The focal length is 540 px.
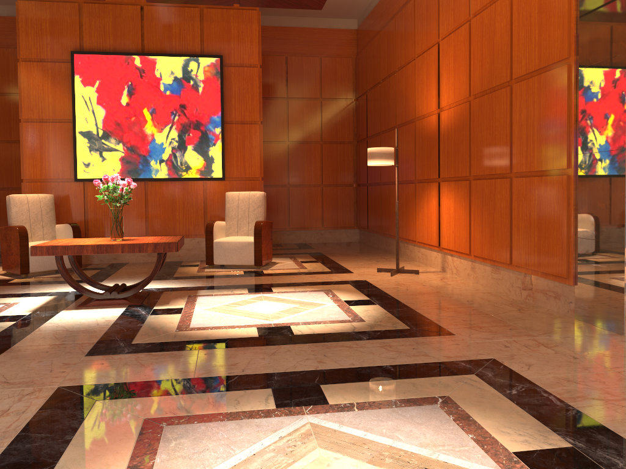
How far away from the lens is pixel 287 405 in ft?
7.87

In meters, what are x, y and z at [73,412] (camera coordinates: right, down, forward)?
(-1.04, 0.87, 2.35)

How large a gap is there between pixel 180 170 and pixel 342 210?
3.63 meters

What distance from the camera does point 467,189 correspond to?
219 inches

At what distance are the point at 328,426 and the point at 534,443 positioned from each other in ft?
2.55

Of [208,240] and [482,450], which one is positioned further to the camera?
[208,240]

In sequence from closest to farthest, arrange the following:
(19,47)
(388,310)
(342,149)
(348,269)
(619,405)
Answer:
(619,405) < (388,310) < (348,269) < (19,47) < (342,149)

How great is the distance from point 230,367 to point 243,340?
544mm

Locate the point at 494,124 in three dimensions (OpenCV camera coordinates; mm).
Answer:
(1668, -807, 4967)

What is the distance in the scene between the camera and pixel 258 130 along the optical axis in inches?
303

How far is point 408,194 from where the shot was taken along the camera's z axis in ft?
24.1

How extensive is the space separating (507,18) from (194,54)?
173 inches

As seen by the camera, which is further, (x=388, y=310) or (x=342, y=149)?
(x=342, y=149)

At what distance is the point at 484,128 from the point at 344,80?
209 inches

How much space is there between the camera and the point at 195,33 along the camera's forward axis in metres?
7.52

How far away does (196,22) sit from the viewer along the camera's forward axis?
751 centimetres

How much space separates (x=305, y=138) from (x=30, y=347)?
23.6 ft

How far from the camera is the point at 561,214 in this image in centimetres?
400

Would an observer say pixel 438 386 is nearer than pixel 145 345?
Yes

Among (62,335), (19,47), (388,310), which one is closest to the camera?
(62,335)

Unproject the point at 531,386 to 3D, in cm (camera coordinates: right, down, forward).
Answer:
(105, 83, 259)

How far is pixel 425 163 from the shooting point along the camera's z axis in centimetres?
671

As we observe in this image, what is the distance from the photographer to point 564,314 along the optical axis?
4069 mm
